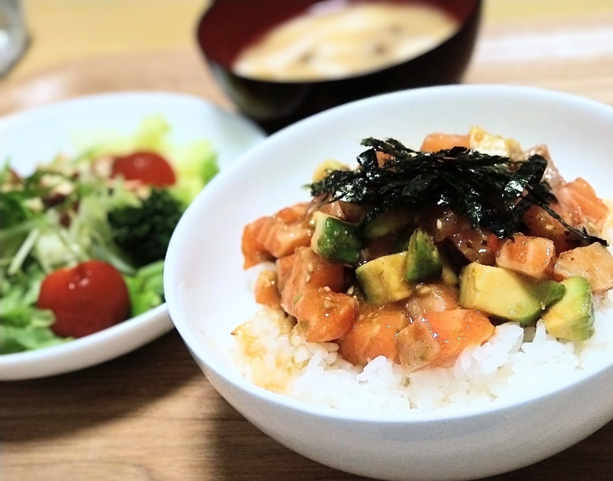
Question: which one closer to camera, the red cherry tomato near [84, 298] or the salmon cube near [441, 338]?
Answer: the salmon cube

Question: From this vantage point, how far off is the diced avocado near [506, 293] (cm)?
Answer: 23.0 centimetres

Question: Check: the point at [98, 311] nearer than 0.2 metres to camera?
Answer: nope

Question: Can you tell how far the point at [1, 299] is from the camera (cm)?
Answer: 36.0 centimetres

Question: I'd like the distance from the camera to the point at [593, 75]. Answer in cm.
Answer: 37.8 centimetres

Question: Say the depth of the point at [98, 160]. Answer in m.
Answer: 0.411 metres

